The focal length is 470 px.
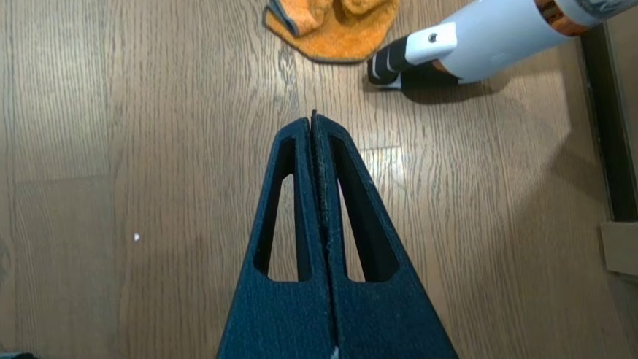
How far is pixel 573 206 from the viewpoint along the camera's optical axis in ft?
2.079

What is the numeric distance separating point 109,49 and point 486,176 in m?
0.526

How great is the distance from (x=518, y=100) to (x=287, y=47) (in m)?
0.313

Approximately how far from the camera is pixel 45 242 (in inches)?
22.67

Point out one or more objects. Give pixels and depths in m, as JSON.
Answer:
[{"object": "cloth", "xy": [335, 3], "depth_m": 0.613}]

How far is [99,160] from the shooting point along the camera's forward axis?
0.588 metres

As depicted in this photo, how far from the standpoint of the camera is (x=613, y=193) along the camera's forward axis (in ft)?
2.060

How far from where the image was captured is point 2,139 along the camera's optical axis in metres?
0.580

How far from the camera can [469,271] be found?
61.9 cm

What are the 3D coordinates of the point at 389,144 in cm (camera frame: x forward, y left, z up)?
(62.1, -8.8, 4.6)

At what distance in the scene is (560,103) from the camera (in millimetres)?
645

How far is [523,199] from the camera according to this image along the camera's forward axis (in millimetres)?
630

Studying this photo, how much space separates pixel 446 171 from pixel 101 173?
0.447 meters

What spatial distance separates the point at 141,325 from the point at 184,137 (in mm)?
243

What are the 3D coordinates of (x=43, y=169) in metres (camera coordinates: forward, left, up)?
(0.581, 0.363, 0.012)
